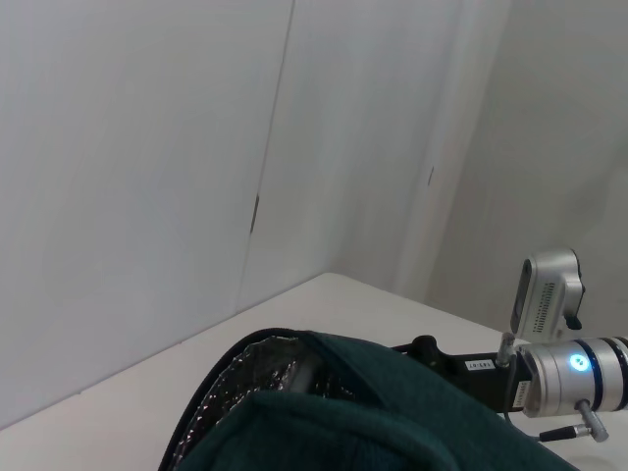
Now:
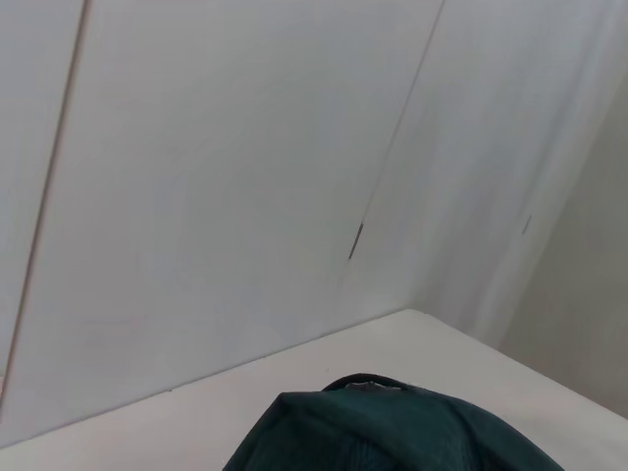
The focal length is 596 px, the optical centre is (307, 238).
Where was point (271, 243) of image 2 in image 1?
[161, 231]
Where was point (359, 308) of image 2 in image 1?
[272, 280]
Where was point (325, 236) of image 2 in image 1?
[220, 216]
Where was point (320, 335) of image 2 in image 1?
[235, 312]
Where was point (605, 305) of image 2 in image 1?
[516, 240]
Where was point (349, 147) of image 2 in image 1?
[228, 124]
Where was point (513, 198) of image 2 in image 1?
[412, 152]
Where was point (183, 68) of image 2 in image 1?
[20, 66]
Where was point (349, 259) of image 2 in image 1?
[251, 234]
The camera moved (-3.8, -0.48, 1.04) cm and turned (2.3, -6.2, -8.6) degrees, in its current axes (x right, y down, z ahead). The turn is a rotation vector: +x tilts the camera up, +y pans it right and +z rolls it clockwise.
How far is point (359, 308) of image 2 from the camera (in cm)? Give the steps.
Same point in image 1: (272, 280)
Lens distortion: small
With the camera's turn undone = (272, 280) rotated by (-2.3, 6.2, 8.6) degrees = (329, 303)
Shift in x = 329 − 359 = -30 px
Pixels from centre = 329 − 307 = 22 px
Depth = (focal length × move right − pixels from centre × move ahead) / shift = (596 × (-3.8) − 22 × 1.04) / (-30) = (-2264.8 − 22.88) / (-30) = -2287.68 / (-30) = 76.3 cm
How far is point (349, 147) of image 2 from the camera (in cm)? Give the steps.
Same point in image 1: (228, 124)
Lens distortion: small
With the camera's turn undone = (228, 124) rotated by (-2.3, 6.2, 8.6) degrees = (309, 144)
Shift in x = 309 − 349 = -40 px
Pixels from centre = 309 − 307 = 2 px
Depth = (focal length × move right − pixels from centre × move ahead) / shift = (596 × (-3.8) − 2 × 1.04) / (-40) = (-2264.8 − 2.08) / (-40) = -2266.88 / (-40) = 56.7 cm
